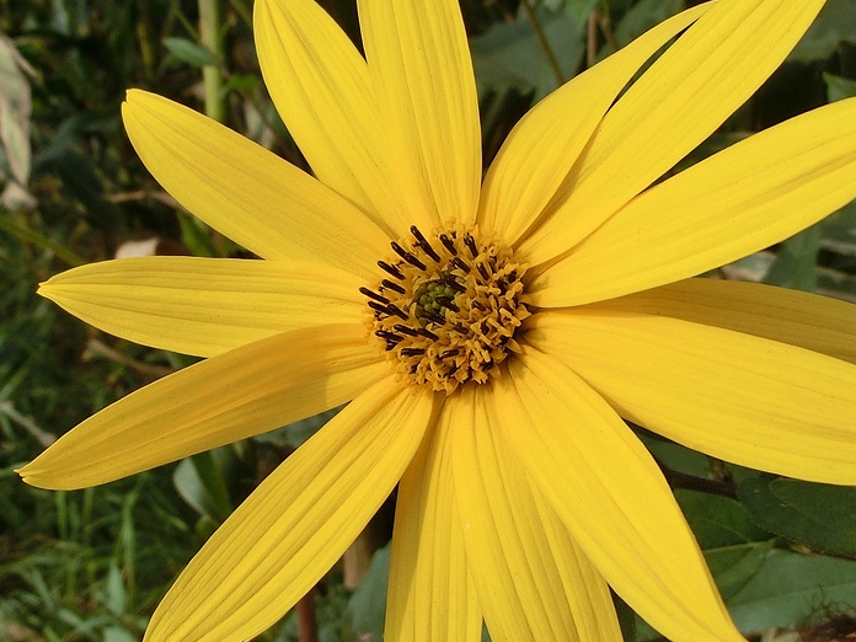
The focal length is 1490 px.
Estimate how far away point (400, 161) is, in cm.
14.1
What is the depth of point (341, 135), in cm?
14.4
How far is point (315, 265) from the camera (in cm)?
14.6
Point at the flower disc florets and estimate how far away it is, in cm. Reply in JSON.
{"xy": [448, 306], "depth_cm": 13.9}
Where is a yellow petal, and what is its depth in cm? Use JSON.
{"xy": [759, 399], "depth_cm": 12.0}
